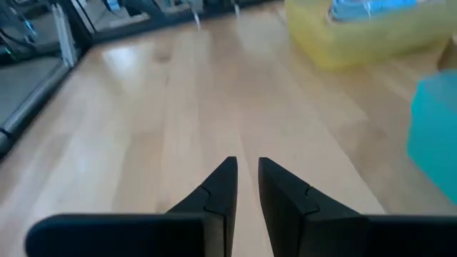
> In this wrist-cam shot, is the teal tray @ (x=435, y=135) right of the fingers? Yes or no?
yes
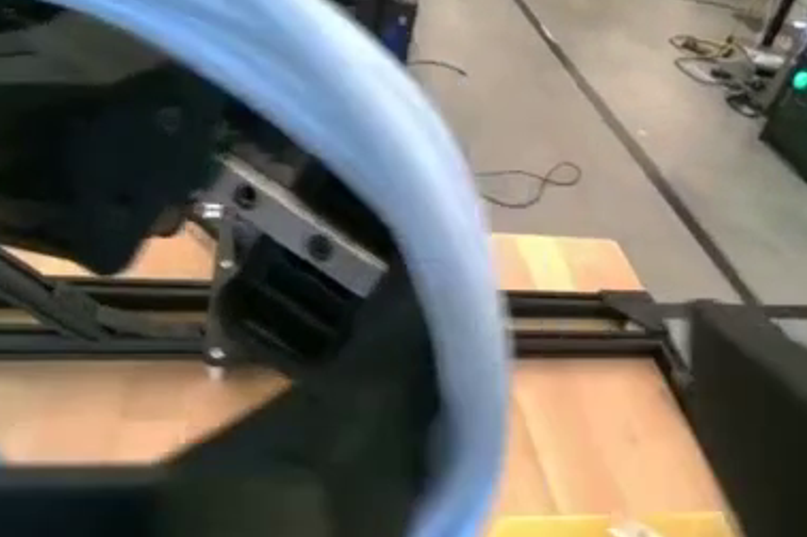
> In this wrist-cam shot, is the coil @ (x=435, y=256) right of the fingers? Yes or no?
no
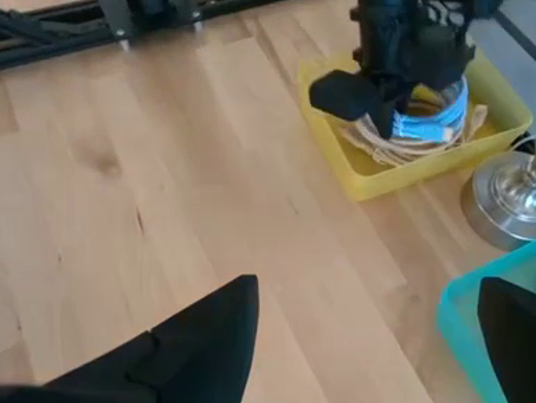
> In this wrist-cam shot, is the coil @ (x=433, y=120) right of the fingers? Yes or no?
yes
